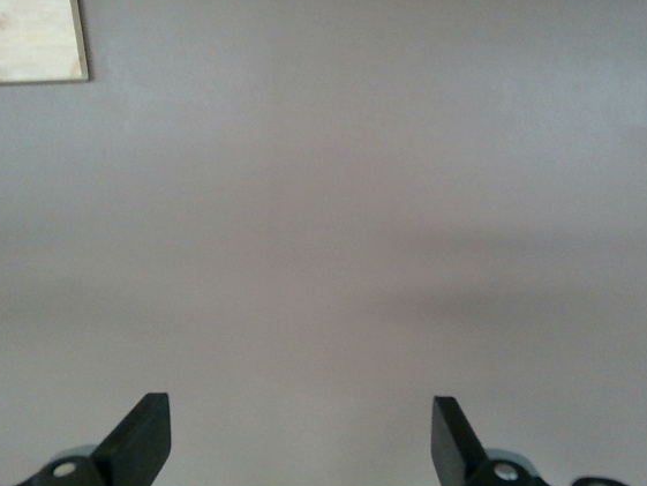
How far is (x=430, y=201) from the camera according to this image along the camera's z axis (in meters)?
0.590

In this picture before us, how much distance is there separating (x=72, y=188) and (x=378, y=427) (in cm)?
54.2

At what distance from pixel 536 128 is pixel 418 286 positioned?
0.260 metres

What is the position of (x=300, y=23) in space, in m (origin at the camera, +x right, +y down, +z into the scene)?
(-0.028, -0.265, 0.537)

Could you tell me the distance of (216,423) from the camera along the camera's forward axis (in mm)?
660

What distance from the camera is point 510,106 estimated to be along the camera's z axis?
0.563 metres

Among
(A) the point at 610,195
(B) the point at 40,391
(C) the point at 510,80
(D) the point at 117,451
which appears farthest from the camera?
(B) the point at 40,391

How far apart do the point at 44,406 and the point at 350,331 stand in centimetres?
45.4

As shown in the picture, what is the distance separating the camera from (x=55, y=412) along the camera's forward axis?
651 mm

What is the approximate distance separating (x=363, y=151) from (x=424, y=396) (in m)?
0.368

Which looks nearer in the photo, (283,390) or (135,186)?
(135,186)

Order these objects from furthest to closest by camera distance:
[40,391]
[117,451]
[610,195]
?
[40,391], [610,195], [117,451]

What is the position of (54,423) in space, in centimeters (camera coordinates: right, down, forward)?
(-39.1, 26.2, 65.5)

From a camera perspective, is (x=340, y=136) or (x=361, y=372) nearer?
(x=340, y=136)

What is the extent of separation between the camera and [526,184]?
58.7cm

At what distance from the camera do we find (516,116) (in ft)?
1.857

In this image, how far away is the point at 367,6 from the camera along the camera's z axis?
533 millimetres

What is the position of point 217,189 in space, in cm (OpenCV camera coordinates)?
(-13.7, -6.9, 58.2)

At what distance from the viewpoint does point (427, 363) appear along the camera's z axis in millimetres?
645

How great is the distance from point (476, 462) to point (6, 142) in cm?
65.4

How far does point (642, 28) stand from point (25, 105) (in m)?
0.774

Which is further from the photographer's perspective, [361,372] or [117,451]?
[361,372]

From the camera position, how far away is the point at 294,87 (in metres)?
0.554
